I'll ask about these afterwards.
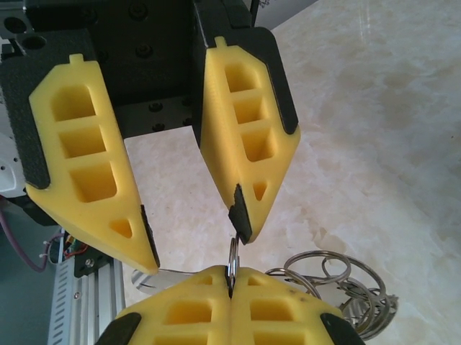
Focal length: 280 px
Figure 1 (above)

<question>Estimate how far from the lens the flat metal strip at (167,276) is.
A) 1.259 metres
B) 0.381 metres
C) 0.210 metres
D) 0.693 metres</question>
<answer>B) 0.381 metres</answer>
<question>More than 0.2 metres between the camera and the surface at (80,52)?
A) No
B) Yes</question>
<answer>A) No</answer>
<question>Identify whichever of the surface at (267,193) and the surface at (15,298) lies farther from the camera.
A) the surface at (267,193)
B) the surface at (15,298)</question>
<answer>B) the surface at (15,298)</answer>
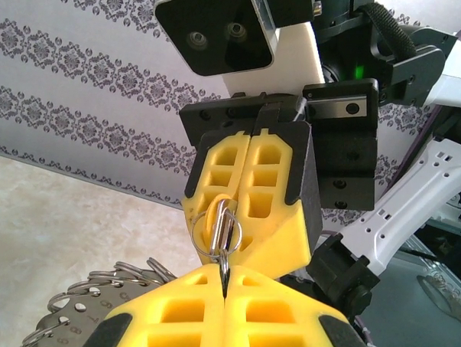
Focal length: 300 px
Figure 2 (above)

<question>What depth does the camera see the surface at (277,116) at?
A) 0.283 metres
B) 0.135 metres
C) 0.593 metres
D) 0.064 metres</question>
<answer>B) 0.135 metres</answer>
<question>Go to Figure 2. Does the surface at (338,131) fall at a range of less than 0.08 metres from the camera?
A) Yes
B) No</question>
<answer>B) No</answer>
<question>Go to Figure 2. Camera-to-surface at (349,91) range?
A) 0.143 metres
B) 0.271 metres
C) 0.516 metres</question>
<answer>A) 0.143 metres</answer>
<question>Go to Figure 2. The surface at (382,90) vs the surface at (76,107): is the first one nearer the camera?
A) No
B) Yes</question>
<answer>B) Yes</answer>
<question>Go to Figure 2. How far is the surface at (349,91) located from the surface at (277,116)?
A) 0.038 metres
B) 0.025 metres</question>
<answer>A) 0.038 metres</answer>
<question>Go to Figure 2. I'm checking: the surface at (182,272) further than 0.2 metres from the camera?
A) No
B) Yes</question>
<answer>B) Yes</answer>
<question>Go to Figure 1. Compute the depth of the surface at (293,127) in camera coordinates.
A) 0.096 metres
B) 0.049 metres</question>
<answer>A) 0.096 metres</answer>
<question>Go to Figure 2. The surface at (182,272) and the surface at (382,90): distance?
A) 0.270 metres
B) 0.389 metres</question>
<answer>B) 0.389 metres</answer>
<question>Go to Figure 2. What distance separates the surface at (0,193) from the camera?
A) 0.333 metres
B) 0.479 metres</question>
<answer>B) 0.479 metres</answer>
